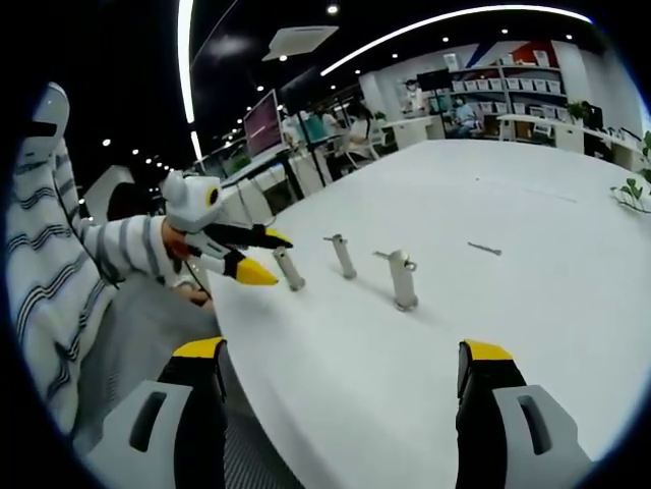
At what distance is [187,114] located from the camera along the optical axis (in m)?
3.047

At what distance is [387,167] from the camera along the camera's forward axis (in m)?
0.707

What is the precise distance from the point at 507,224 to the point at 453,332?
21.1cm

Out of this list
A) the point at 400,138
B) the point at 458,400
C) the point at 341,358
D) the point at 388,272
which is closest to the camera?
the point at 458,400

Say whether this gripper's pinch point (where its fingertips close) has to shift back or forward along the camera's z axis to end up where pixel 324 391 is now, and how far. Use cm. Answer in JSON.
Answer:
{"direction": "forward", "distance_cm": 3.7}

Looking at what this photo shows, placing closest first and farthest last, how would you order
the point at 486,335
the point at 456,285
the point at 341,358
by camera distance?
the point at 486,335 → the point at 341,358 → the point at 456,285

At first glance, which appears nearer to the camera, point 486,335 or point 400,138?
point 486,335

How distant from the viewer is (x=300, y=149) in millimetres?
2245

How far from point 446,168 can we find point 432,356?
21.58 inches

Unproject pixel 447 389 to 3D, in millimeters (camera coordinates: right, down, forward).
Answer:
(88, 112, 127)

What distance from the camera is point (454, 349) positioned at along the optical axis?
154mm

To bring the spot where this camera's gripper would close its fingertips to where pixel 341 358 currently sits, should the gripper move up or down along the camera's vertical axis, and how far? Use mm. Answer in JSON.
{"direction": "down", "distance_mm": 44}

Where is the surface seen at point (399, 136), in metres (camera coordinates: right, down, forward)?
(1.046, -1.863, 3.127)

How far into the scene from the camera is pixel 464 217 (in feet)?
1.020

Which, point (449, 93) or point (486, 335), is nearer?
point (486, 335)

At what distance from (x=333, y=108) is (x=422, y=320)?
20.018 ft

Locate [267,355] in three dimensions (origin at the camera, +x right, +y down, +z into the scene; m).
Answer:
(-0.079, 0.122, 0.217)

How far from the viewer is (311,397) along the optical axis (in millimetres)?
160

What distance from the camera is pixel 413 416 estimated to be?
0.120m

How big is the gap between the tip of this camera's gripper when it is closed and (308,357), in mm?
95

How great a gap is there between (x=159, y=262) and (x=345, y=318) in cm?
27.2

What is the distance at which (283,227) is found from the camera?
1.748 feet

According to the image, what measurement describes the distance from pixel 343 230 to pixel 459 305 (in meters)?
0.263

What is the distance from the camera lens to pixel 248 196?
1860mm

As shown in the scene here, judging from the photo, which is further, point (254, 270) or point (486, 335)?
point (254, 270)

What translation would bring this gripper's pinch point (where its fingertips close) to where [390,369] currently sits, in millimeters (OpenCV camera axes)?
(43, 43, 38)

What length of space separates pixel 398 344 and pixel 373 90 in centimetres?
635.7
